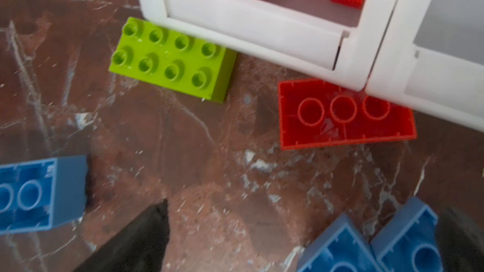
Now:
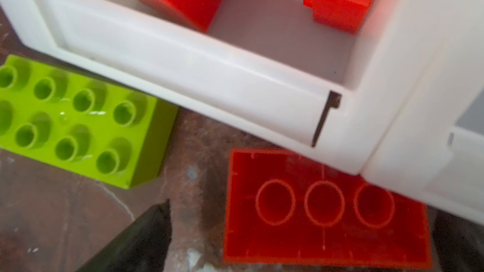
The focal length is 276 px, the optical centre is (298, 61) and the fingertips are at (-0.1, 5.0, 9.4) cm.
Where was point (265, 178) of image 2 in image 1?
[303, 97]
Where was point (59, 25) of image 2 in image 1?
[170, 2]
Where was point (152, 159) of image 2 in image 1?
[222, 85]
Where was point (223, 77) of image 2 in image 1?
[275, 27]
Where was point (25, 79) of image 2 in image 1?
[142, 30]
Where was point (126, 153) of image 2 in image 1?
[209, 75]
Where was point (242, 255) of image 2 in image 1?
[293, 144]
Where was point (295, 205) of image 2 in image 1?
[324, 112]
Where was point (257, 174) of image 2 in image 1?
[296, 95]
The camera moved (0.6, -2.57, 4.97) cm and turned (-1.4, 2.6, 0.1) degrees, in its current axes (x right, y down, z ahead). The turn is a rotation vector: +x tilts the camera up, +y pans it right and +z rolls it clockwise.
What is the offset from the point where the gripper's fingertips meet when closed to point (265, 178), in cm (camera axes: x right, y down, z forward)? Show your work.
Same point in image 1: (303, 97)
Lens distortion: small
Corrected for the turn = (303, 97) rotated by (1.4, -2.6, -0.1) degrees = (291, 90)
Disparity in y = 90 - 178 = -88 px
Pixels from centre = 90 - 61 = 29 px
Depth = (focal length * move down - pixels from centre * move ahead) / disparity = (276 * (-2.57) - 29 * 4.97) / (-88) = (-709.32 - 144.13) / (-88) = -853.45 / (-88) = 9.7 cm
Right of the camera: about -1.1 cm
Down from the camera: about 3.8 cm
Offset = (right, down, depth) - fingertips = (-1.1, 3.8, 9.7) - (-0.1, 5.0, 9.4) = (-1.0, -1.2, 0.3) cm
If I closed now, would that point be between the fingertips? maybe
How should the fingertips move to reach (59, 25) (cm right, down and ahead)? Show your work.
Same point in image 1: (170, 2)
Lens distortion: small
Corrected for the turn = (170, 2) rotated by (1.4, -2.6, -0.1) degrees = (154, -6)
Disparity in x = 154 - 59 = 95 px
Pixels from centre = 154 - 298 = -144 px
Depth = (focal length * move right - pixels from centre * move ahead) / disparity = (276 * 0.6 - (-144) * 4.97) / 95 = (165.6 - (-715.68)) / 95 = 881.28 / 95 = 9.3 cm
Right of the camera = (x - centre x) * depth / focal length = (59 - 298) * 9.3 / 276 = -8.1 cm
Down from the camera = (y - centre y) * depth / focal length = (25 - 61) * 9.3 / 276 = -1.2 cm
Offset = (right, down, depth) - fingertips = (-8.1, -1.2, 9.3) - (-0.1, 5.0, 9.4) = (-8.0, -6.2, -0.1) cm
If I closed now, would that point be between the fingertips? no
